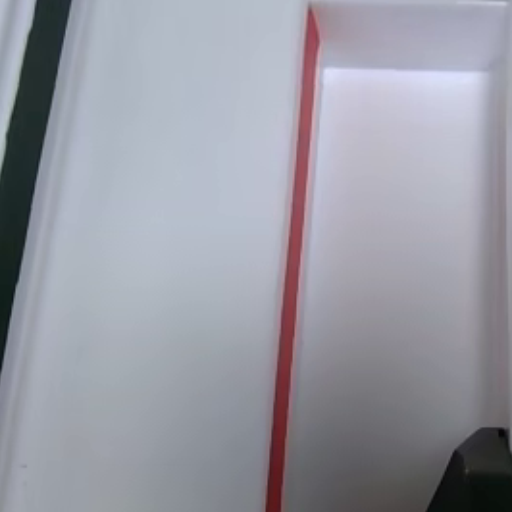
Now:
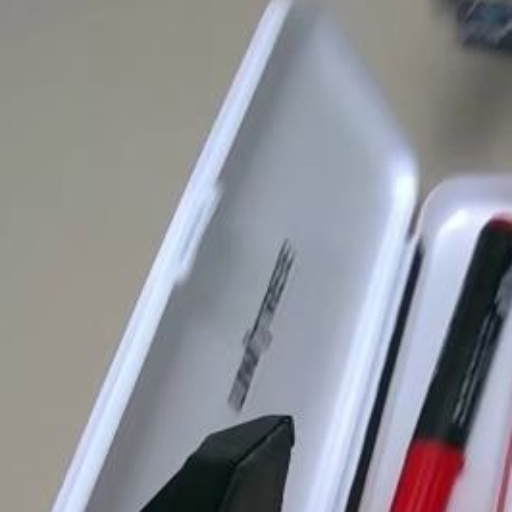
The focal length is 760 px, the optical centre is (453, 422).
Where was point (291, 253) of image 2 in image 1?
out of view
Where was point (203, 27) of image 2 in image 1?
out of view
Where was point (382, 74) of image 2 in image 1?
out of view
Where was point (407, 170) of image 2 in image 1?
out of view
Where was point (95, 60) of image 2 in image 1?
out of view
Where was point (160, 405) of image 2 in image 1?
out of view
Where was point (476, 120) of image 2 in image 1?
out of view
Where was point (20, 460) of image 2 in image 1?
out of view
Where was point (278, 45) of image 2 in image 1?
out of view
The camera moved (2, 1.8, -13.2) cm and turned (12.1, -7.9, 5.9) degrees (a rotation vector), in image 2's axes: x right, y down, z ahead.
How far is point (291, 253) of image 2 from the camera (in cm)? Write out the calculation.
Match in image 1: out of view, so can't triangulate
Depth by eye ≈ 23.1 cm
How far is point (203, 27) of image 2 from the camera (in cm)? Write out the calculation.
Match in image 1: out of view, so can't triangulate
Depth by eye ≈ 38.5 cm
